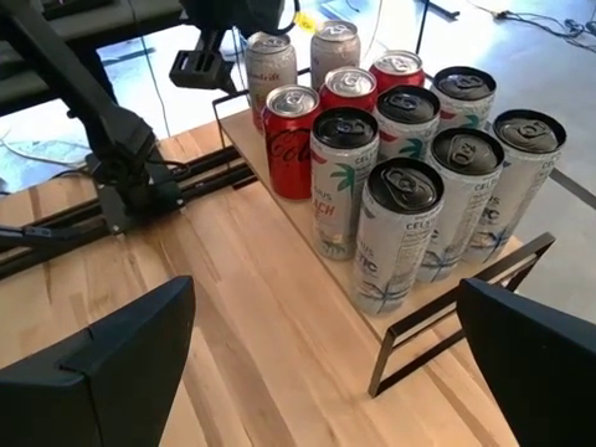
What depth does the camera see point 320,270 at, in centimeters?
Roughly 59.7 cm from the viewpoint.
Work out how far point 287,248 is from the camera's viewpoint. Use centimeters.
It's about 62.4 cm away.
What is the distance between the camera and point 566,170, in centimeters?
I'd estimate 191.1 cm.
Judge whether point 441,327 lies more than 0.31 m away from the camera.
yes
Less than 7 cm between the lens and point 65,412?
yes
